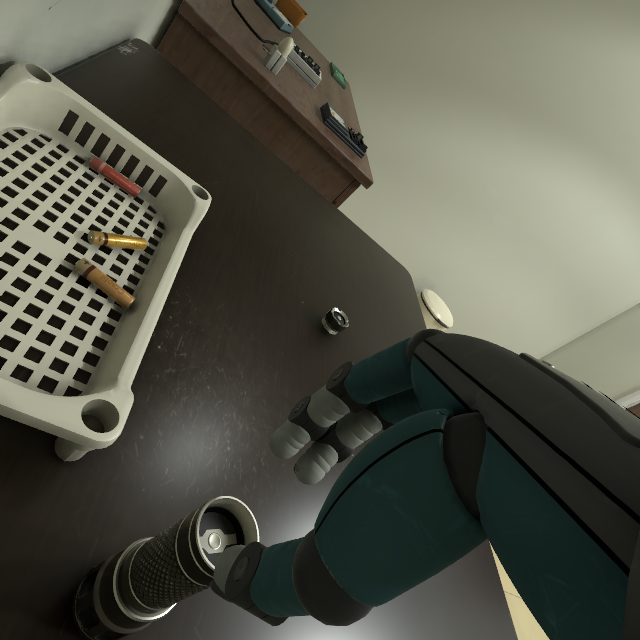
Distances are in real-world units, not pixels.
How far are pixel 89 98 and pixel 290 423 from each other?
0.443m

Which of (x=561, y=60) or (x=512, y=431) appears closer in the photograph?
(x=512, y=431)

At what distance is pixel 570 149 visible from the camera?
1945mm

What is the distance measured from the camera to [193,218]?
0.389 meters

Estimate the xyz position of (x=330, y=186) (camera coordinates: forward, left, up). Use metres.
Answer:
(0.920, -0.023, 0.288)

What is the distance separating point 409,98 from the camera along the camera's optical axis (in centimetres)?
180.2

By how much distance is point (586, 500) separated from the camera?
0.053 meters

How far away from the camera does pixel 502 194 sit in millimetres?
2084

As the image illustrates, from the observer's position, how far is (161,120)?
0.514 metres

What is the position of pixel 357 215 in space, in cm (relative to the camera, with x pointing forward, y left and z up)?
(215.2, -18.9, 52.7)

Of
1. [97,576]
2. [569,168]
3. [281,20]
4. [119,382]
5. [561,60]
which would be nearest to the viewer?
[97,576]

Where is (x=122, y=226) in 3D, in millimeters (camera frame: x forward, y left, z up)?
(356, 165, 78)

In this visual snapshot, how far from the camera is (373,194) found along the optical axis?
208.0 centimetres

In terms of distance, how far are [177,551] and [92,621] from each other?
0.240ft

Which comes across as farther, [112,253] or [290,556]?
[112,253]

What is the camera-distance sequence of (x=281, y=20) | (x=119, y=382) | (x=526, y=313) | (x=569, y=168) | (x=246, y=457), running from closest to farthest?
(x=119, y=382) → (x=246, y=457) → (x=281, y=20) → (x=569, y=168) → (x=526, y=313)

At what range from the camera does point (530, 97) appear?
5.912ft

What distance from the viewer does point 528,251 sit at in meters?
2.297

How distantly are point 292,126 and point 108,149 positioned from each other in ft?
1.765

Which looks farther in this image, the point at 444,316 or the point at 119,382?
the point at 444,316

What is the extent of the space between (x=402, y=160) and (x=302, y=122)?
127.3 cm

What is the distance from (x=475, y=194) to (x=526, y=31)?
66.5cm

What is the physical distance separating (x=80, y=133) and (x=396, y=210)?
6.179 ft
